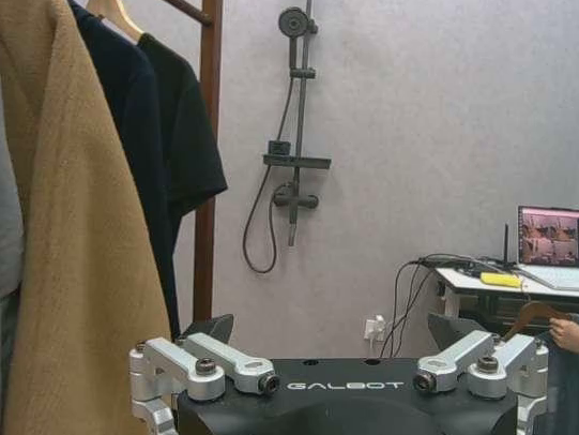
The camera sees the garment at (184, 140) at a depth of 60.3 centimetres.
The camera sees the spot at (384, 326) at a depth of 185.3 centimetres.
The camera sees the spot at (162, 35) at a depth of 182.3 centimetres.
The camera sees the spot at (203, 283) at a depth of 107.7 centimetres.
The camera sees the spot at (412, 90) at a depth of 176.5 centimetres.
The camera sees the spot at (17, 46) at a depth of 40.7 centimetres.
